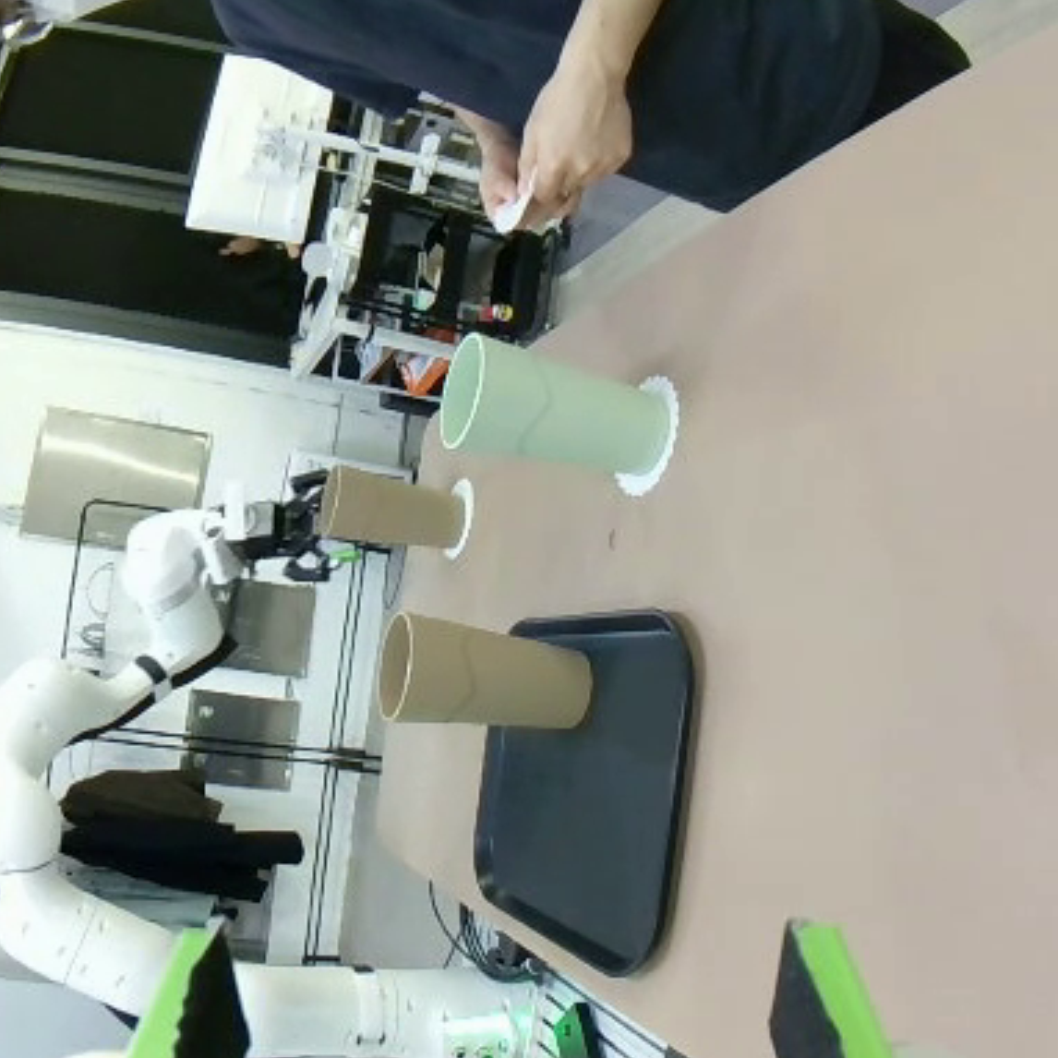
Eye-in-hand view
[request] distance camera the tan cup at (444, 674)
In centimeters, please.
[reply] 74 centimeters.
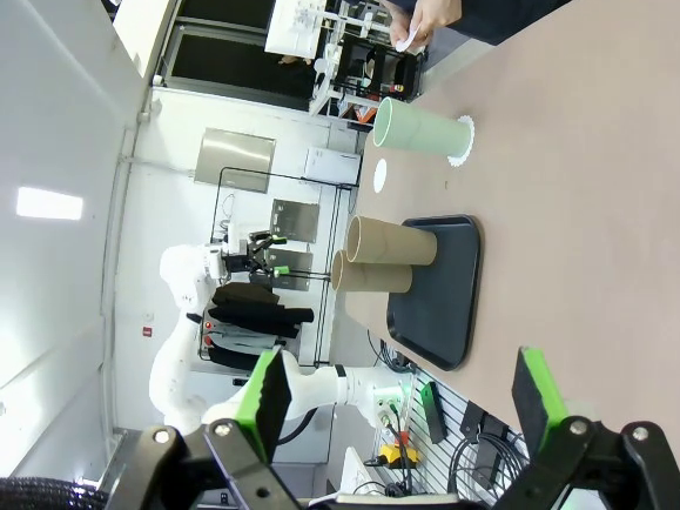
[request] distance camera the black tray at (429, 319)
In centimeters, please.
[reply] 79 centimeters.
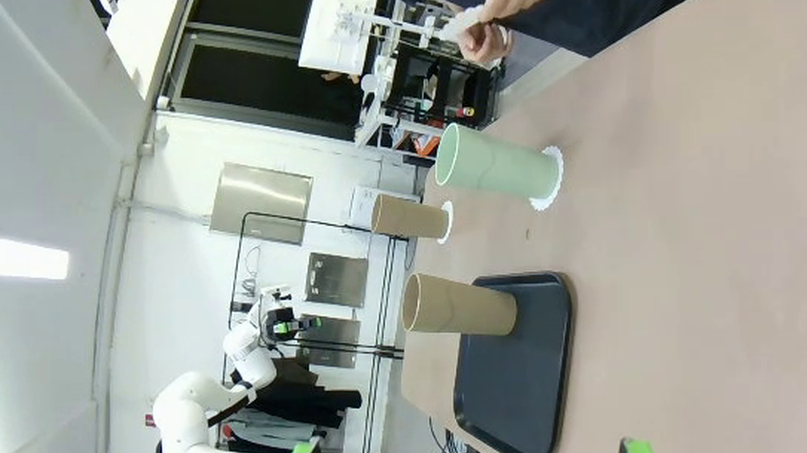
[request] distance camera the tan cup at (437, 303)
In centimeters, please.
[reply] 74 centimeters.
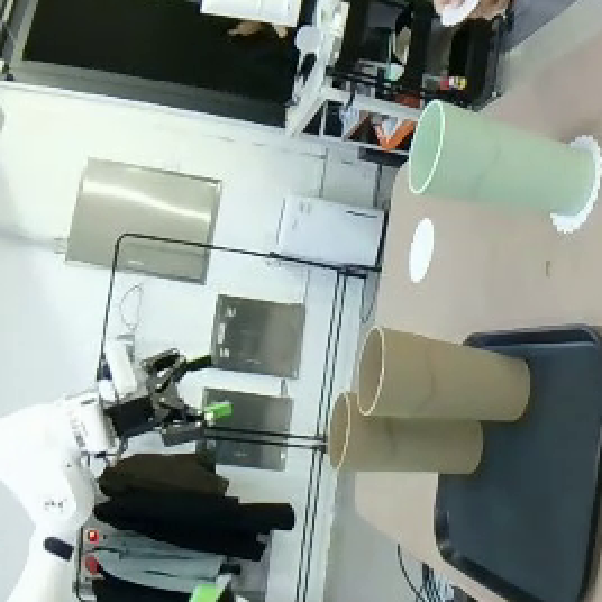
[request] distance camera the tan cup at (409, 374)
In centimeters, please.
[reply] 74 centimeters.
